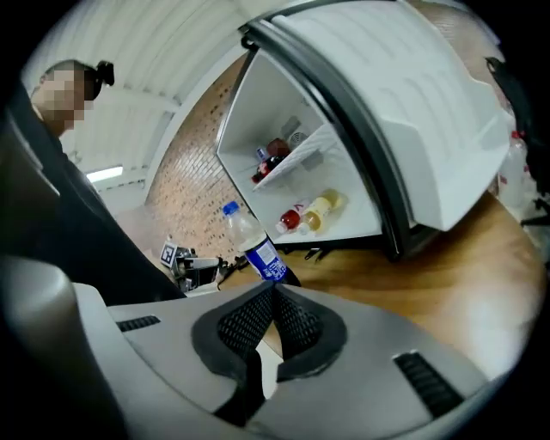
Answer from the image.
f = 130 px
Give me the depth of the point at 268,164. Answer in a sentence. The point at 268,164 is at a depth of 41.7 cm.
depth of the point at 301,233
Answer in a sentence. From the viewpoint of this photo, the point at 301,233 is 33.3 cm away.
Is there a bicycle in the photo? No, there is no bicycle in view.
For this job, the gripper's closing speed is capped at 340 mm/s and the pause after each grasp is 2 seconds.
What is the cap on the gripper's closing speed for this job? The gripper's closing speed is capped at 340 mm/s.
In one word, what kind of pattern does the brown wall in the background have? Brick
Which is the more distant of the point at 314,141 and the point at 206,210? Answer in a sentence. Checking the point at 314,141 against the point at 206,210, the farther from the camera turns out to be the point at 206,210.
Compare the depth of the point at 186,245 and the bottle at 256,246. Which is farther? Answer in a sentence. Between the point at 186,245 and the bottle at 256,246, the object deeper in the scene is the point at 186,245.
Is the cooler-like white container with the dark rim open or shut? It is open.
